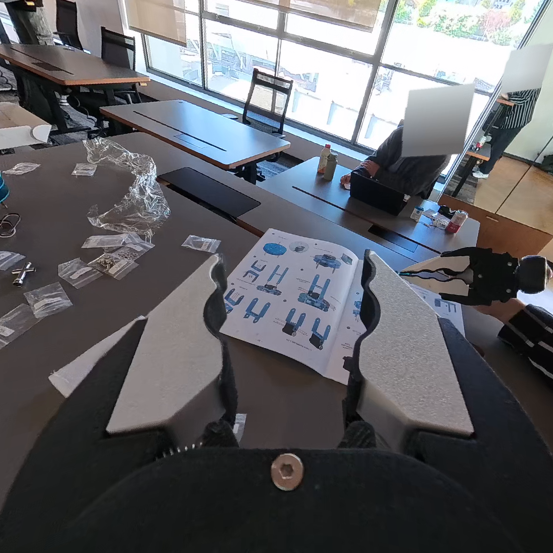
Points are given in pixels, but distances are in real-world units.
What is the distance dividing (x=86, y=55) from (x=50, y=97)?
23.46 inches

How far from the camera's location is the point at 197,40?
12.852ft

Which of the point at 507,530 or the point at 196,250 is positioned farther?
the point at 196,250

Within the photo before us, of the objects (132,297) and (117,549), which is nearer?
(117,549)

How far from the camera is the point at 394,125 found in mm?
3062

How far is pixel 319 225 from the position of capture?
654mm

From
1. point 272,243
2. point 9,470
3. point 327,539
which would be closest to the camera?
point 327,539

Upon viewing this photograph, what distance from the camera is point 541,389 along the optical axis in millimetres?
394

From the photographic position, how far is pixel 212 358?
78mm

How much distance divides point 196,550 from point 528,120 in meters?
2.961

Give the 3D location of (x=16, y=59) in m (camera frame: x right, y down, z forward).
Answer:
(-2.071, -1.741, 2.403)

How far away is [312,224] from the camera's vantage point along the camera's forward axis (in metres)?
0.650

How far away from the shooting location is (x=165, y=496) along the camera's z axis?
0.048 meters

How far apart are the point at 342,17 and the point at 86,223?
11.815 ft

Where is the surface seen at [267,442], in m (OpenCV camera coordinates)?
(-0.008, 0.185, 0.310)

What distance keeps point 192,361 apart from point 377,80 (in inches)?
147.12

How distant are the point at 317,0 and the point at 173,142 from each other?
8.180 ft

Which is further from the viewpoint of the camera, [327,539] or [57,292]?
[57,292]

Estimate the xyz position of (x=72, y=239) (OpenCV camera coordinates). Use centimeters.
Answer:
(-35.1, -6.3, 51.0)

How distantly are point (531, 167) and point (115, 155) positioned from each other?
283.0cm

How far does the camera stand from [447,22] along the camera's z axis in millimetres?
2398

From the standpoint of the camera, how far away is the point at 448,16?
7.805 feet

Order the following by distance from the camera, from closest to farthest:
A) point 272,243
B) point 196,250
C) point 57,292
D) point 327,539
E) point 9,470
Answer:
1. point 327,539
2. point 9,470
3. point 57,292
4. point 196,250
5. point 272,243
